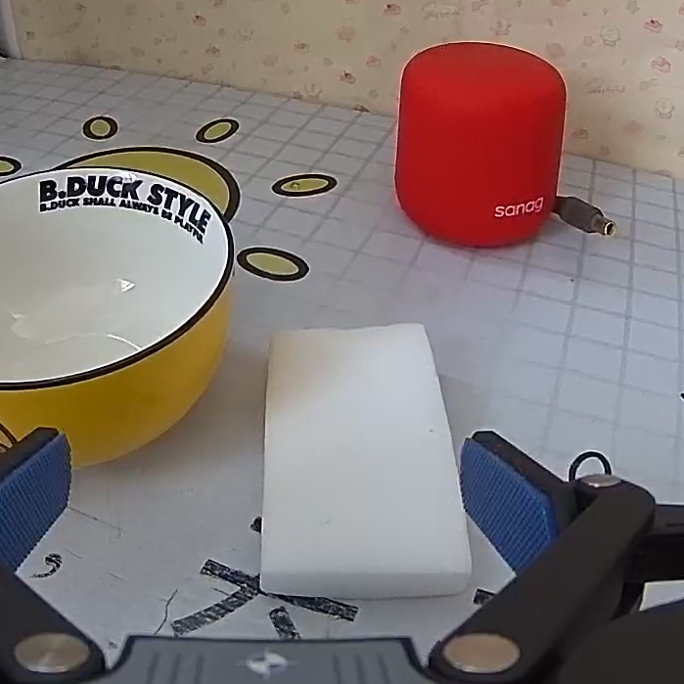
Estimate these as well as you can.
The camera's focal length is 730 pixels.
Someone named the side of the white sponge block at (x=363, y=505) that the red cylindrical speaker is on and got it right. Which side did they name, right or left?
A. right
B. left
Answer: A. right
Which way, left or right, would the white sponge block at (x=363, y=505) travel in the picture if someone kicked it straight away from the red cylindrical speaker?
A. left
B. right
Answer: A. left
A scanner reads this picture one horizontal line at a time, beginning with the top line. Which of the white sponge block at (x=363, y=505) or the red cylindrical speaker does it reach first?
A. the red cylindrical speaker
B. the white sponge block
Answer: A. the red cylindrical speaker
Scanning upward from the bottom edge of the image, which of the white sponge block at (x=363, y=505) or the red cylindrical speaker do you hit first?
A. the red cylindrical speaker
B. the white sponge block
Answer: B. the white sponge block
